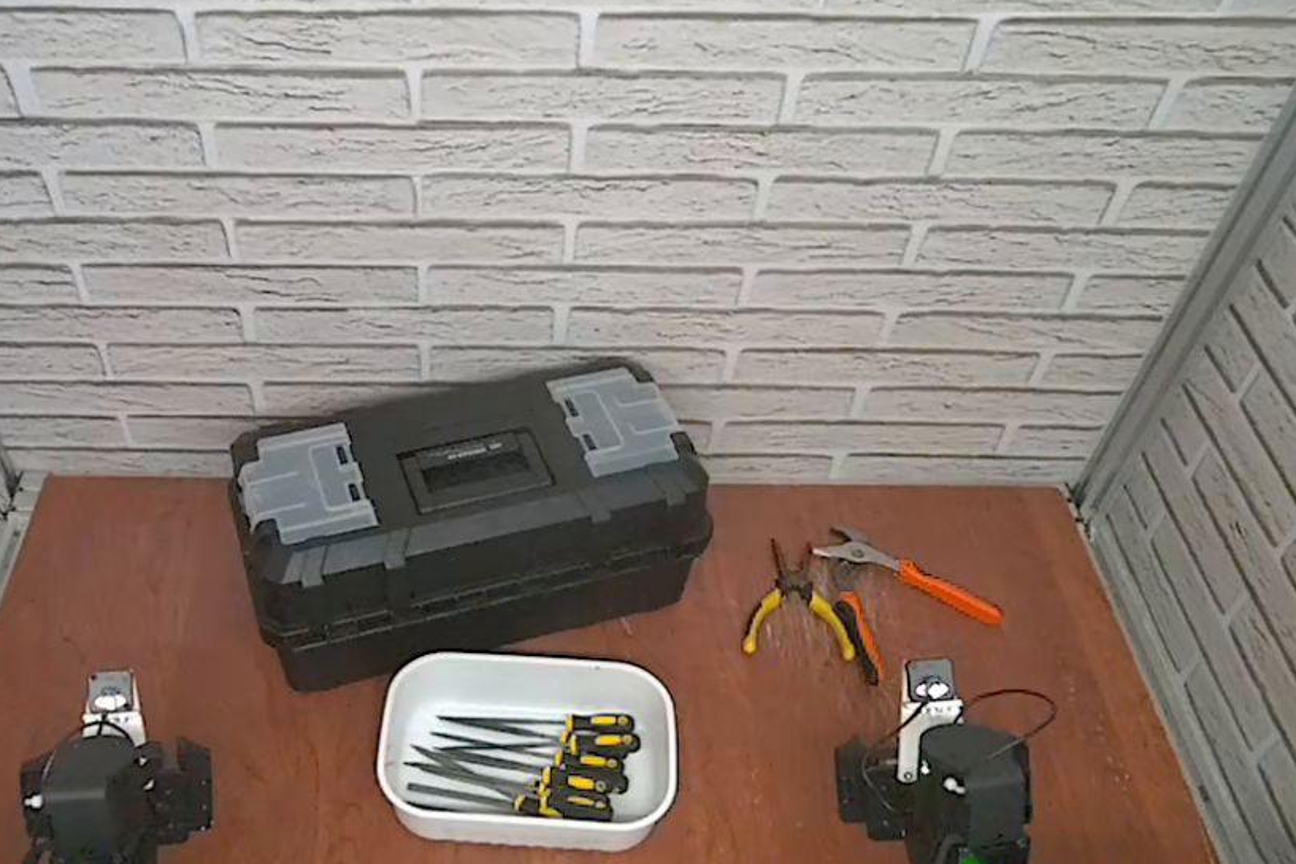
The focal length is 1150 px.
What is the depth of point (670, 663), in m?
1.081
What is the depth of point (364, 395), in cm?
119.3
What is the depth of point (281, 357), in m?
1.148
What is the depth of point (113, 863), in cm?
74.2
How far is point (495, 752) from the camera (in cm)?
101.3
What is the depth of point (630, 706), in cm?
102.7
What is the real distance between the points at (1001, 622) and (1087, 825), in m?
0.216
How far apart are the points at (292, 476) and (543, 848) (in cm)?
38.3
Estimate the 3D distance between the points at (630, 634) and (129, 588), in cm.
50.1
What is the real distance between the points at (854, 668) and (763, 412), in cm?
29.3
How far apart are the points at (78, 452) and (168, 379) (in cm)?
15.7
